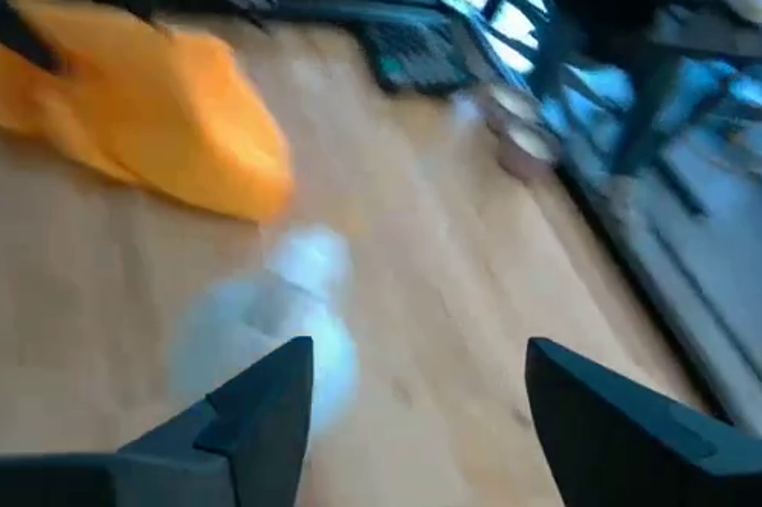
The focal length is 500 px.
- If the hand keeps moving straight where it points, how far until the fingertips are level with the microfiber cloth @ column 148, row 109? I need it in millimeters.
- Approx. 280 mm
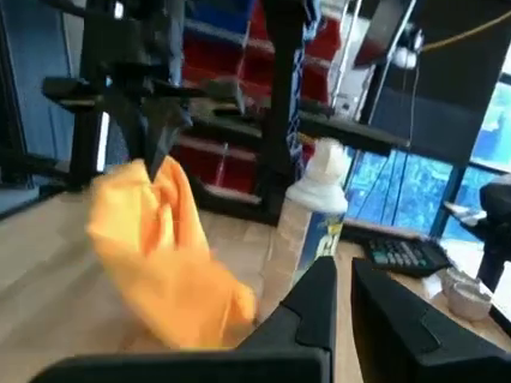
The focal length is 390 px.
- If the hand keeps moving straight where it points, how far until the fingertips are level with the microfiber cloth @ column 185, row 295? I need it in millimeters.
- Approx. 190 mm
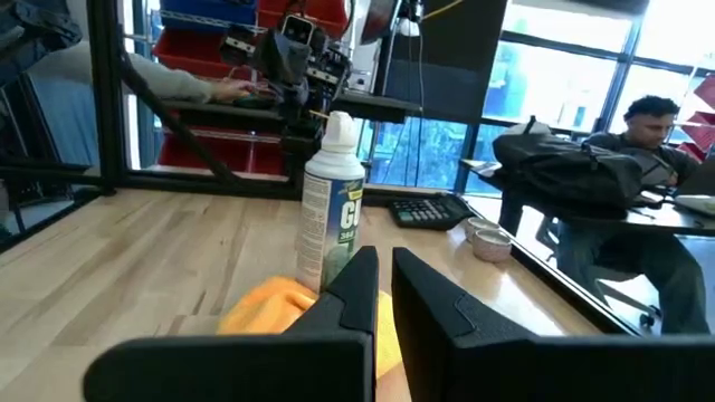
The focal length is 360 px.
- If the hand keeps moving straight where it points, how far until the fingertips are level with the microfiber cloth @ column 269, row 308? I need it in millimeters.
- Approx. 189 mm
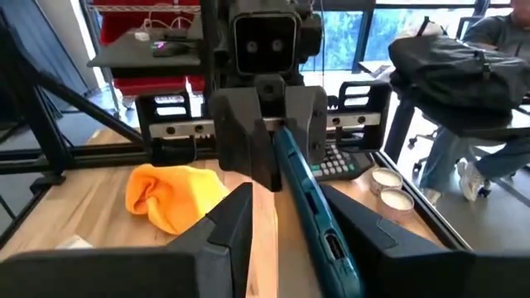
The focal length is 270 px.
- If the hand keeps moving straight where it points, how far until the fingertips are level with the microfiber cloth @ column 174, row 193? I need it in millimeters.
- Approx. 316 mm
